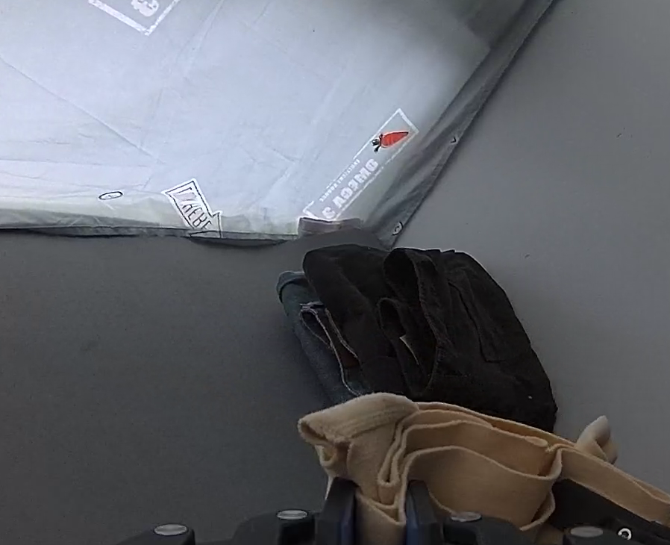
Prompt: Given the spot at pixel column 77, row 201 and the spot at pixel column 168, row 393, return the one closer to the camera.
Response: the spot at pixel column 168, row 393

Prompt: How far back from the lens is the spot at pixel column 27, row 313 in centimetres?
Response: approximately 47.0 cm

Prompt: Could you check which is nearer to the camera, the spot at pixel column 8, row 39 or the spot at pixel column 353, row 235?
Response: the spot at pixel column 8, row 39

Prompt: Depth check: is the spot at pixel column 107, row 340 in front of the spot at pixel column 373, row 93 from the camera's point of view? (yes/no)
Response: yes

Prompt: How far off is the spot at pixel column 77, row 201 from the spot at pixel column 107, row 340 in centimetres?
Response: approximately 18.2 cm

